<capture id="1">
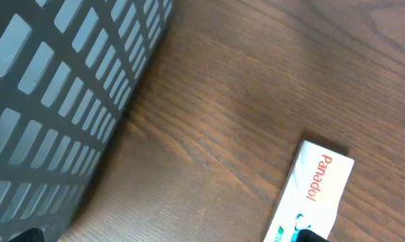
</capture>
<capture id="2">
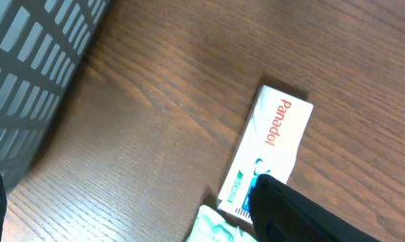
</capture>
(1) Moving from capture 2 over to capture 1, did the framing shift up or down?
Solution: Up
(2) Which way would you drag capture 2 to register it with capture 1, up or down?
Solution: Down
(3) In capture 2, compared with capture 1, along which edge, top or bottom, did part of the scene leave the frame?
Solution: Top
